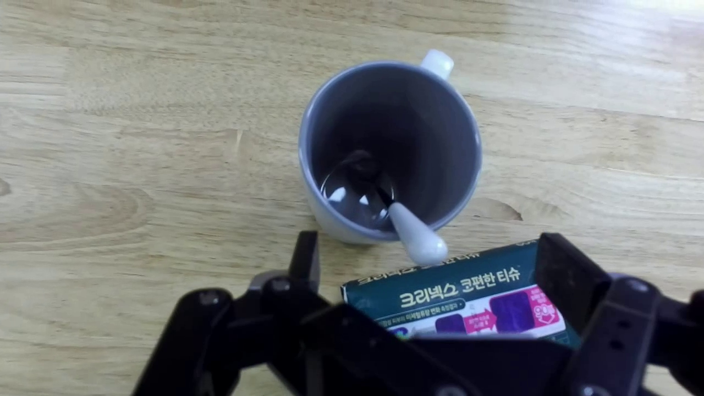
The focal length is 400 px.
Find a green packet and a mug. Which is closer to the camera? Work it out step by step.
Green packet: at (475, 295), depth ~ 27.1 cm
Mug: at (387, 110), depth ~ 22.9 cm
Comparison: 22.9 < 27.1
Closer: mug
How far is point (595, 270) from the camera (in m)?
0.127
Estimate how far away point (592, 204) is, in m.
0.327
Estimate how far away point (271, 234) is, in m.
0.293
